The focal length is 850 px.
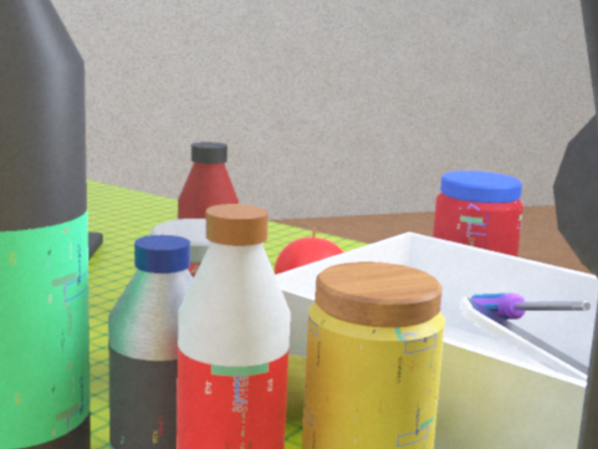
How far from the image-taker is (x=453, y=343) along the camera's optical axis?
50.3cm

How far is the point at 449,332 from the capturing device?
716 mm

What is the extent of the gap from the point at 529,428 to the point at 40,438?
0.27 m

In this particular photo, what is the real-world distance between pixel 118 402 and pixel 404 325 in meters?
0.16

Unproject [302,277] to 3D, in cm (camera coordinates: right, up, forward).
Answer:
(0.3, -4.0, 62.9)

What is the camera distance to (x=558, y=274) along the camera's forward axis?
0.66m

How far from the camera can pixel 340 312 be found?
16.75 inches

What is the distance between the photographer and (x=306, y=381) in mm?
456

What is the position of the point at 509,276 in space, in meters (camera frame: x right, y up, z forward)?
(0.169, -0.042, 0.687)

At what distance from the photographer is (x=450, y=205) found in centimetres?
72.9

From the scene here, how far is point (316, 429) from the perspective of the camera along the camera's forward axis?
1.467 ft

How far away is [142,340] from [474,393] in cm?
19.7

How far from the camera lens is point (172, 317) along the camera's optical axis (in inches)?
17.40

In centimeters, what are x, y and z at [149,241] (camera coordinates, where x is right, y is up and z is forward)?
(-8.1, -0.9, 45.5)

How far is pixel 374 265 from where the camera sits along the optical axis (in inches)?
18.54
